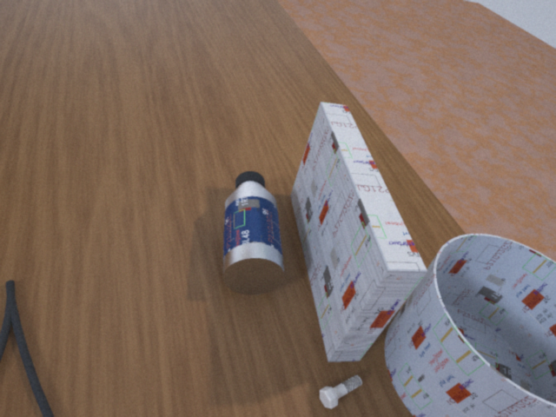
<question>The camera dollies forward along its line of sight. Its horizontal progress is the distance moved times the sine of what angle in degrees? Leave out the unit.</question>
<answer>48</answer>
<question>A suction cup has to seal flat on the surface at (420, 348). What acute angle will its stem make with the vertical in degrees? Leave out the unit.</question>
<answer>87</answer>
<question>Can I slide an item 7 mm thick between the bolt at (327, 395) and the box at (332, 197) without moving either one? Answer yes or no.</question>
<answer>yes</answer>
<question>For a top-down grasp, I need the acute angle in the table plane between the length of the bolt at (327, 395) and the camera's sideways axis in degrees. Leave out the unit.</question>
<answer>31</answer>
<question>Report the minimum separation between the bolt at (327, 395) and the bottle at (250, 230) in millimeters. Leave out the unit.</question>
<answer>85</answer>
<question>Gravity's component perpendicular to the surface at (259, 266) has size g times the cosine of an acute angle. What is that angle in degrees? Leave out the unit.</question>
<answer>90</answer>
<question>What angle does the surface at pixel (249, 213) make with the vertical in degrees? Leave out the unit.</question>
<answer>75</answer>
